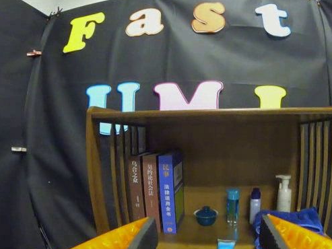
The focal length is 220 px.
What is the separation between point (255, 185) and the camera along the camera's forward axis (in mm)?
669

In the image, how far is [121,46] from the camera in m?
1.29

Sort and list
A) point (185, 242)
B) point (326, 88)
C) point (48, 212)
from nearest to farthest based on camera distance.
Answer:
1. point (185, 242)
2. point (326, 88)
3. point (48, 212)

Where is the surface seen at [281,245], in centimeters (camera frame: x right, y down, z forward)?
(5.6, 7.3, 8.6)

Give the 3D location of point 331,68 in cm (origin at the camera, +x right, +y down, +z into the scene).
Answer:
(92.9, -39.1, 96.8)

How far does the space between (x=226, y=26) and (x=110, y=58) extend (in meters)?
0.74

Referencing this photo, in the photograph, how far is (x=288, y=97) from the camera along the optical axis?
3.319ft

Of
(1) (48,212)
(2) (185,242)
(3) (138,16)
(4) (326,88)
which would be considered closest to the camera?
(2) (185,242)

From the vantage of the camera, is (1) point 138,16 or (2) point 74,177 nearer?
(2) point 74,177

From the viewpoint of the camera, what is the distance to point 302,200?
57.8 centimetres

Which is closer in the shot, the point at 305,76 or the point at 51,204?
the point at 305,76

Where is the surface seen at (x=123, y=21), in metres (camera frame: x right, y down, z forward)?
(-0.325, -0.806, 1.351)

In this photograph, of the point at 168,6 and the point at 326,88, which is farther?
the point at 168,6

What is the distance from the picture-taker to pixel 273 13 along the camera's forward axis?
1.15 metres

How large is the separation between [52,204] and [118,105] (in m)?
0.86

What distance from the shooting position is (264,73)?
3.506 feet

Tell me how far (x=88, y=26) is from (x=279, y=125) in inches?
57.76

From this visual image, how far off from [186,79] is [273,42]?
23.02 inches

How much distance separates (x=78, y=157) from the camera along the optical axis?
1.20 m

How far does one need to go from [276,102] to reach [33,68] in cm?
161.1

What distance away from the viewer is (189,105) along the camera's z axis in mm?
1107

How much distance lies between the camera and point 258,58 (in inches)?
43.18

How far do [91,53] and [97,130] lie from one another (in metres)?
1.07
